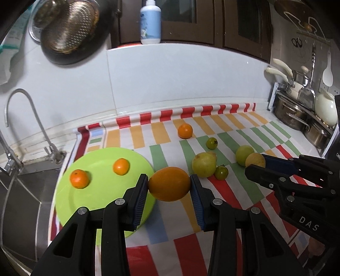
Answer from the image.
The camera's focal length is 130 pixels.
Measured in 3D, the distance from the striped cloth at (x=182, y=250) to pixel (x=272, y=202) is 19.9 cm.
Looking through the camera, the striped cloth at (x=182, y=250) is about 14.4 cm away.
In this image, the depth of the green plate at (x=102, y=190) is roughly 21.9 cm.
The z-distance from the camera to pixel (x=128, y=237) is 14.8 cm.
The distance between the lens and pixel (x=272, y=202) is 18.4 cm.
